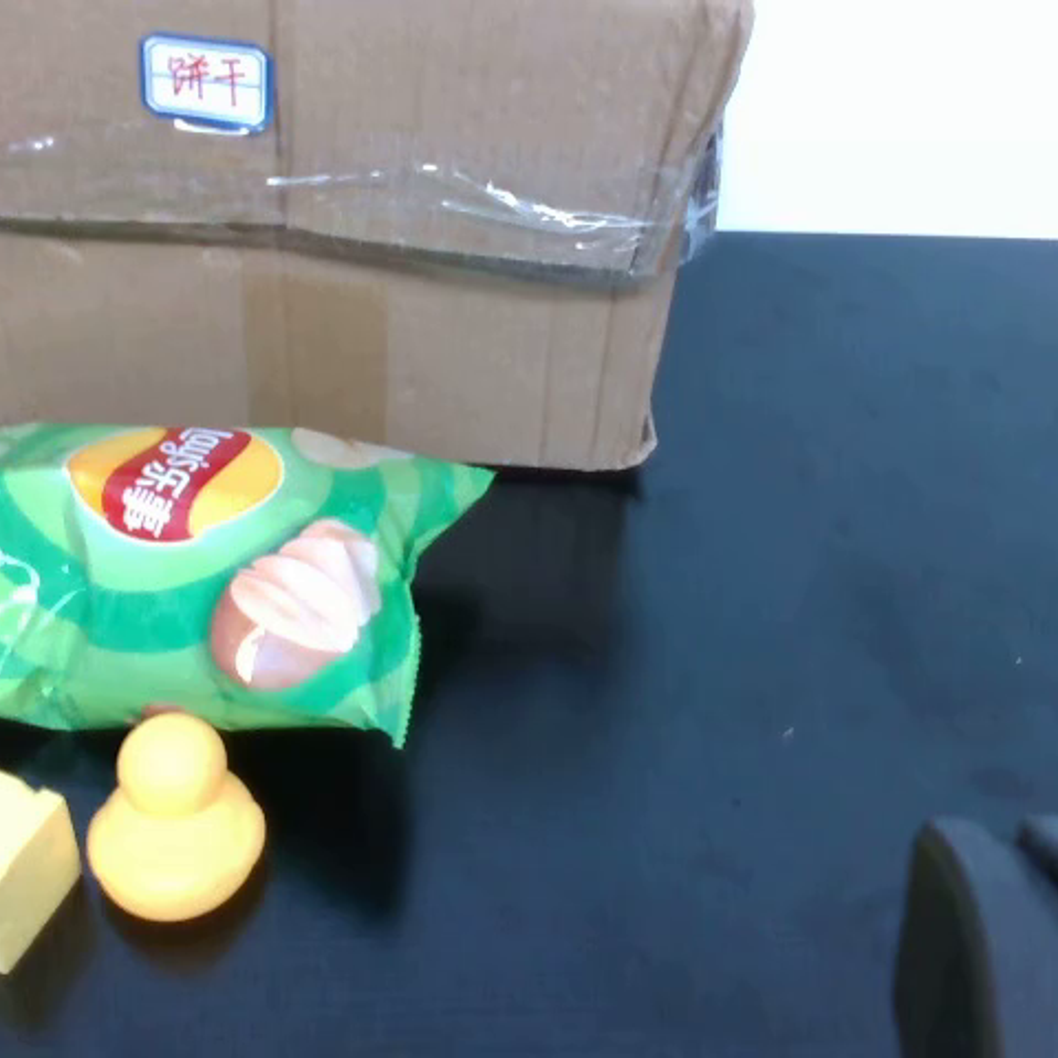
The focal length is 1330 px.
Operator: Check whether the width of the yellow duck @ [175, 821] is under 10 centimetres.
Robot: Yes
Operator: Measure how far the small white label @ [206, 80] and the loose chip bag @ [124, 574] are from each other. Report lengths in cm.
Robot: ~15.0 centimetres
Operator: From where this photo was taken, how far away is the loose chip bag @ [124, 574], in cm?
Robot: 38.3 centimetres or so.
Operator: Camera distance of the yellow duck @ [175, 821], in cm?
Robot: About 36.2 centimetres from the camera.
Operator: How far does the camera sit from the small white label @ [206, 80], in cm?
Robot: It's 40.2 centimetres away.
